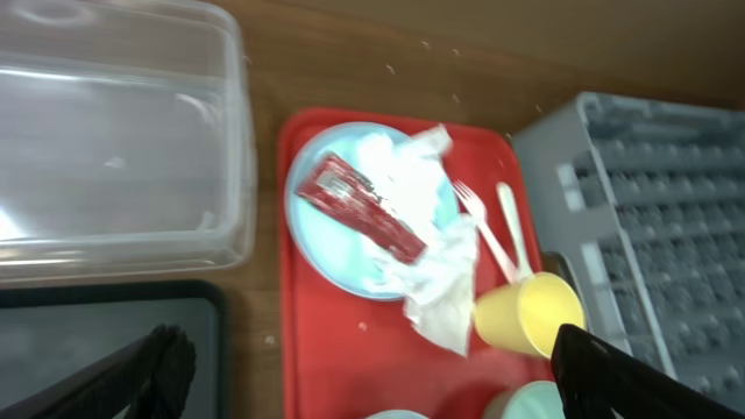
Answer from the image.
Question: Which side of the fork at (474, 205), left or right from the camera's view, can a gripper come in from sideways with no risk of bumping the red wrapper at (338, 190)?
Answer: right

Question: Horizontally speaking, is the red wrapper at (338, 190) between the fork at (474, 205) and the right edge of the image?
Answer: no

